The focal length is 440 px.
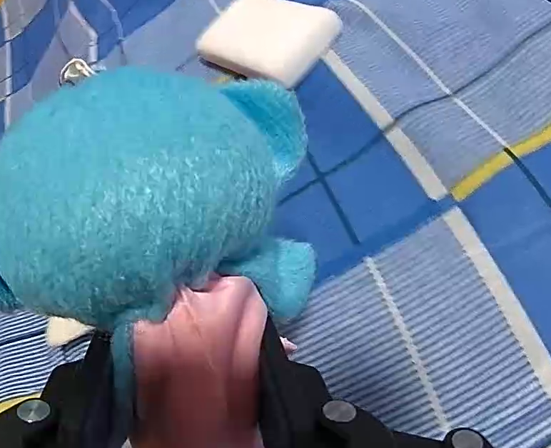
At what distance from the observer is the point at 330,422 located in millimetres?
76

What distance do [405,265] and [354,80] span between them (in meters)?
0.109

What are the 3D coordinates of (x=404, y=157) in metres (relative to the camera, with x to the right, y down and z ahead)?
(0.061, -0.030, 0.197)

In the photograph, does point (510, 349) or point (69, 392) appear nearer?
point (69, 392)

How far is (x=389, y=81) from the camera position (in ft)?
0.719

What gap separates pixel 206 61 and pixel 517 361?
0.883 feet

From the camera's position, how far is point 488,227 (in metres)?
0.165

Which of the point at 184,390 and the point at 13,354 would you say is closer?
the point at 184,390

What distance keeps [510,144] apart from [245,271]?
5.45 inches

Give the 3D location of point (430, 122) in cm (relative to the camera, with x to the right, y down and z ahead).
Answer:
(7.6, -4.7, 19.8)

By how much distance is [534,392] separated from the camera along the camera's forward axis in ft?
0.412

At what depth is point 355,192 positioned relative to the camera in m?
0.201

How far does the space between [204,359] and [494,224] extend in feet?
0.423

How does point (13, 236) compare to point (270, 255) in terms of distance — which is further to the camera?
point (270, 255)

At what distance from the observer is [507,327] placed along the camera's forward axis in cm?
14.3

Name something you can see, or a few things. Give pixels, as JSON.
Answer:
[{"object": "teal plush toy", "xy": [128, 204]}]

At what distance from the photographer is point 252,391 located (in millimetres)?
101

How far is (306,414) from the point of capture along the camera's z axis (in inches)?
3.16
